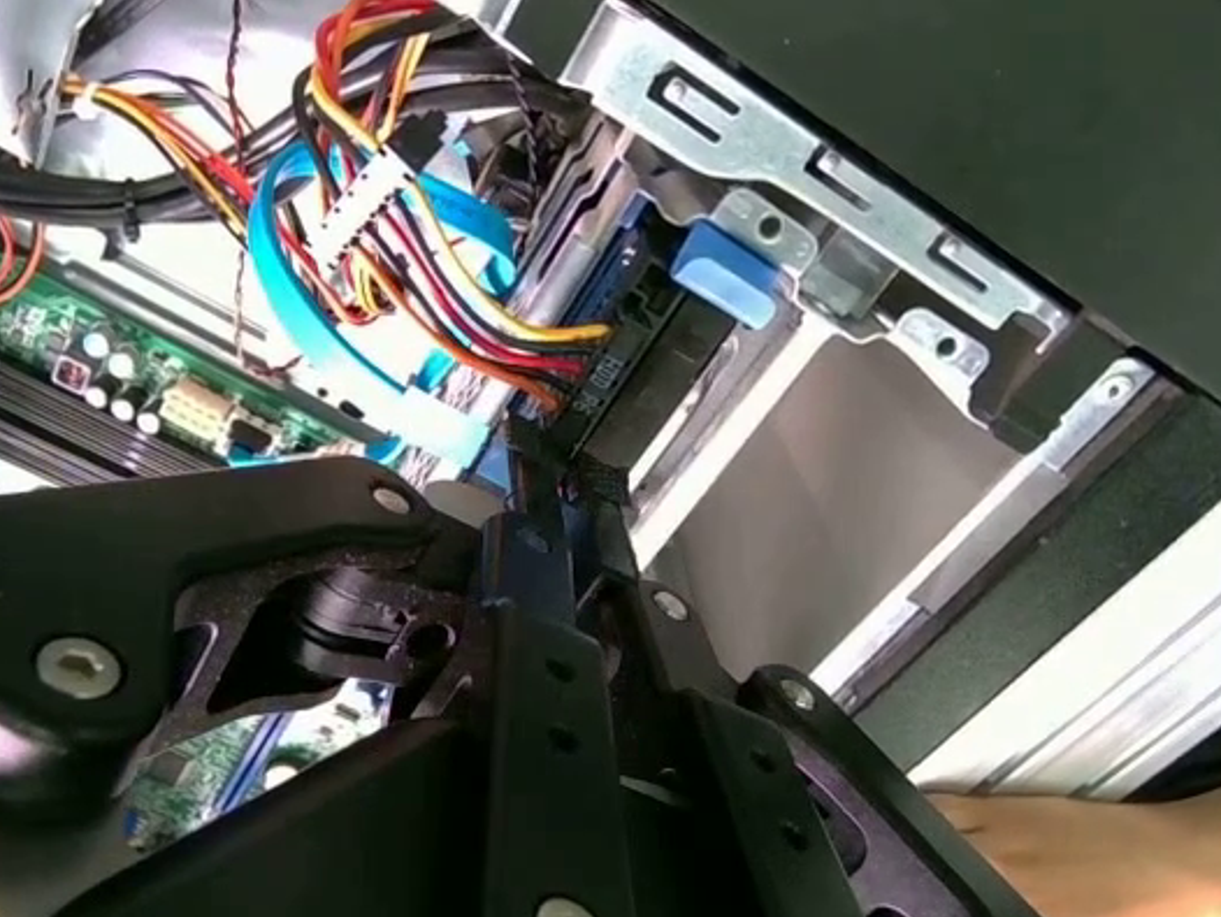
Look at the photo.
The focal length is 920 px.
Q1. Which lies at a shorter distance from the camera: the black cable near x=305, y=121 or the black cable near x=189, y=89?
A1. The black cable near x=305, y=121.

